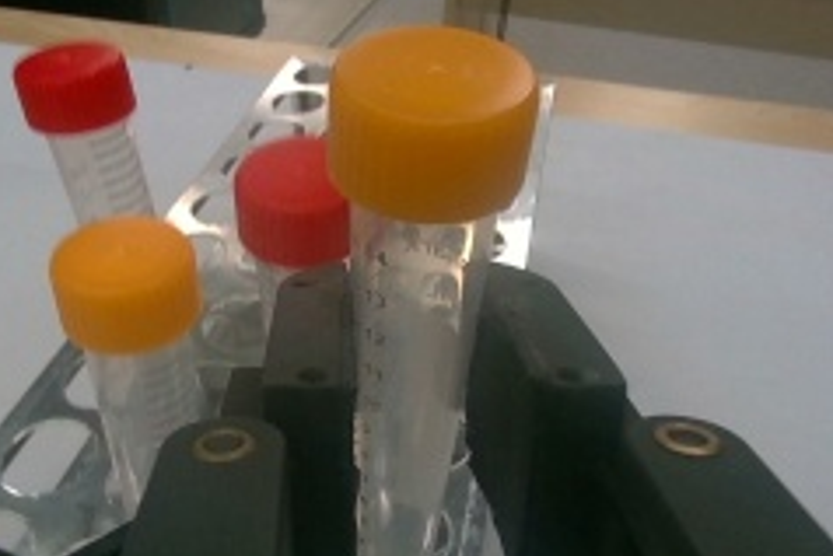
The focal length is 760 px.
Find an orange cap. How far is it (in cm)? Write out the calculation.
Location: (432, 117)
Endpoints: (330, 125), (533, 125)
Span in pixels = 533 − 330 = 203 px
Physical span ≈ 1.9 cm
Distance = focal length × physical span ÷ span in pixels = 760 × 1.9 ÷ 203 = 7.1 cm
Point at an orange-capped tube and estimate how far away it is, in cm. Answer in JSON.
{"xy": [124, 271], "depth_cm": 10.7}
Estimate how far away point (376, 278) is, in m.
0.081
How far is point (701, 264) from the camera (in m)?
0.323
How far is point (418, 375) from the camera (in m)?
0.089
